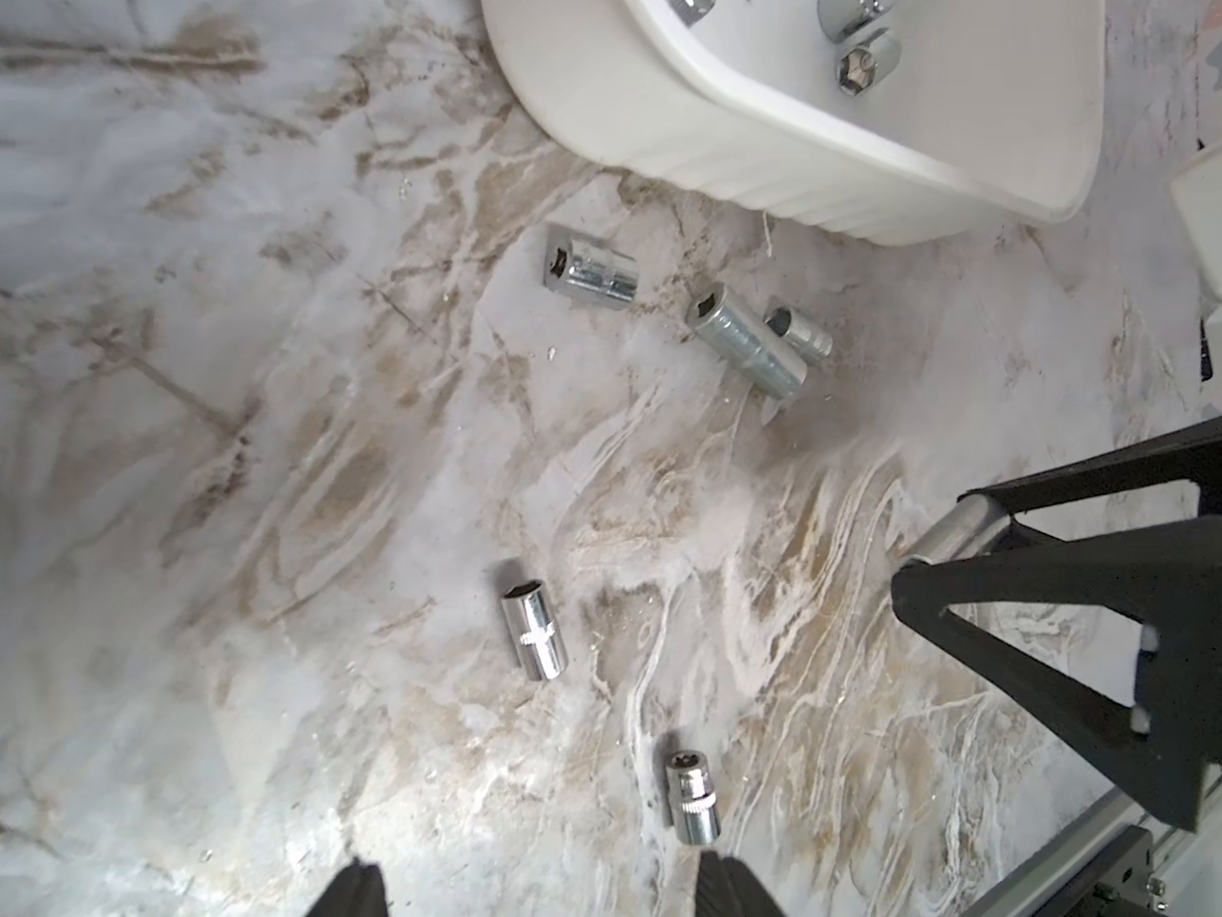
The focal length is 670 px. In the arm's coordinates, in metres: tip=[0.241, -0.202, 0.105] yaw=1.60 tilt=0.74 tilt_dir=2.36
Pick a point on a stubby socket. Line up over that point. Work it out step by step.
Stubby socket: pixel (593, 272)
Going straight down, the gripper lands at: (350, 730)
Offset right in the picture ≈ 0.066 m
Offset up in the picture ≈ 0.117 m
Picture right, in the arm's axes = (cos(yaw), sin(yaw)) = (cos(1.60), sin(1.60)) = (-0.029, 1.000)
Picture up, in the arm's axes = (-sin(yaw), cos(yaw)) = (-1.000, -0.029)
Move = offset right × picture right + offset up × picture up = 0.066 × (-0.029, 1.000) + 0.117 × (-1.000, -0.029) = (-0.119, 0.063) m
Target = tip + move = (0.241, -0.202) + (-0.119, 0.063) = (0.122, -0.139) m
Distance to move = √((-0.119)² + 0.063²) = 0.135 m
Lined up before the move (within 0.02 m)? 0.135 ≥ 0.02, so no
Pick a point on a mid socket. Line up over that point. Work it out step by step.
Mid socket: pixel (532, 633)
Going straight down, the gripper lands at: (350, 730)
Offset right in the picture ≈ 0.048 m
Offset up in the picture ≈ 0.021 m
Picture right, in the arm's axes = (cos(yaw), sin(yaw)) = (cos(1.60), sin(1.60)) = (-0.029, 1.000)
Picture up, in the arm's axes = (-sin(yaw), cos(yaw)) = (-1.000, -0.029)
Move = offset right × picture right + offset up × picture up = 0.048 × (-0.029, 1.000) + 0.021 × (-1.000, -0.029) = (-0.022, 0.047) m
Target = tip + move = (0.241, -0.202) + (-0.022, 0.047) = (0.219, -0.155) m
Distance to move = √((-0.022)² + 0.047²) = 0.052 m
Lined up before the move (within 0.02 m)? 0.052 ≥ 0.02, so no
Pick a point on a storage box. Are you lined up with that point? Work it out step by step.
Storage box: pixel (739, 142)
Going straight down, the gripper lands at: (350, 730)
Offset right in the picture ≈ 0.083 m
Offset up in the picture ≈ 0.141 m
Picture right, in the arm's axes = (cos(yaw), sin(yaw)) = (cos(1.60), sin(1.60)) = (-0.029, 1.000)
Picture up, in the arm's axes = (-sin(yaw), cos(yaw)) = (-1.000, -0.029)
Move = offset right × picture right + offset up × picture up = 0.083 × (-0.029, 1.000) + 0.141 × (-1.000, -0.029) = (-0.143, 0.079) m
Target = tip + move = (0.241, -0.202) + (-0.143, 0.079) = (0.098, -0.123) m
Distance to move = √((-0.143)² + 0.079²) = 0.163 m
Lined up (within 0.02 m)? 0.163 ≥ 0.02, so no
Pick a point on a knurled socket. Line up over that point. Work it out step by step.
Knurled socket: pixel (692, 805)
Going straight down, the gripper lands at: (350, 730)
Offset right in the picture ≈ 0.108 m
Offset up in the picture ≈ -0.037 m
Picture right, in the arm's axes = (cos(yaw), sin(yaw)) = (cos(1.60), sin(1.60)) = (-0.029, 1.000)
Picture up, in the arm's axes = (-sin(yaw), cos(yaw)) = (-1.000, -0.029)
Move = offset right × picture right + offset up × picture up = 0.108 × (-0.029, 1.000) + (-0.037) × (-1.000, -0.029) = (0.034, 0.109) m
Target = tip + move = (0.241, -0.202) + (0.034, 0.109) = (0.275, -0.093) m
Distance to move = √(0.034² + 0.109²) = 0.114 m
Lined up before the move (within 0.02 m)? 0.114 ≥ 0.02, so no
